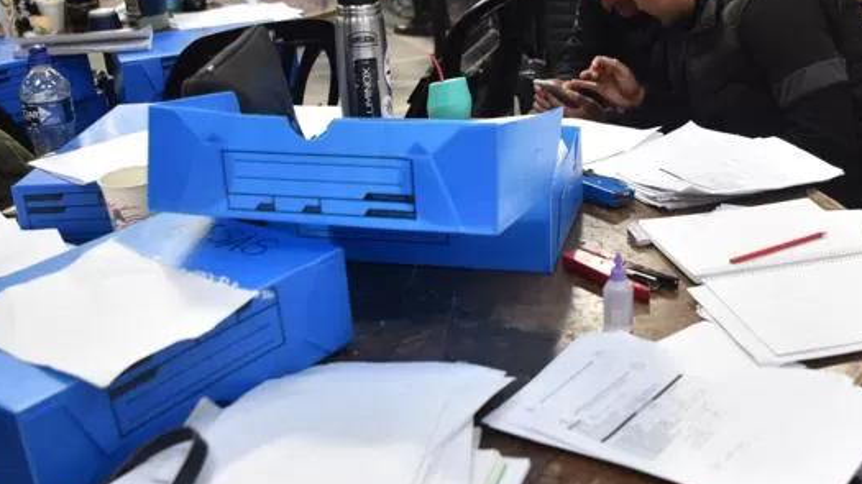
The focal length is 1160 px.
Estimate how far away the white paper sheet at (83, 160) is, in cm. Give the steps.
Edges: (32, 166), (147, 134)
True span across the line of sight ~ 17.8 cm
Span in pixels = sqrt((147 - 32)**2 + (166 - 134)**2) = 119 px
Depth = focal length * true span / span in pixels = 1160 * 17.8 / 119 = 173.5 cm
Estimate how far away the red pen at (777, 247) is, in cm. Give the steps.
Edges: (729, 262), (825, 233)
True span across the line of sight ~ 14.2 cm
Span in pixels = sqrt((825 - 729)**2 + (262 - 233)**2) = 100 px
Depth = focal length * true span / span in pixels = 1160 * 14.2 / 100 = 164.7 cm
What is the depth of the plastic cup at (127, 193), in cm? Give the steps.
Edges: (120, 168), (138, 221)
True span across the line of sight ~ 7.6 cm
Span in pixels = sqrt((138 - 120)**2 + (221 - 168)**2) = 56 px
Depth = focal length * true span / span in pixels = 1160 * 7.6 / 56 = 157.4 cm
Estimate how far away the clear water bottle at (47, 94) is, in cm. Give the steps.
Edges: (38, 46), (54, 152)
True span across the line of sight ~ 25.6 cm
Span in pixels = sqrt((54 - 38)**2 + (152 - 46)**2) = 107 px
Depth = focal length * true span / span in pixels = 1160 * 25.6 / 107 = 277.5 cm
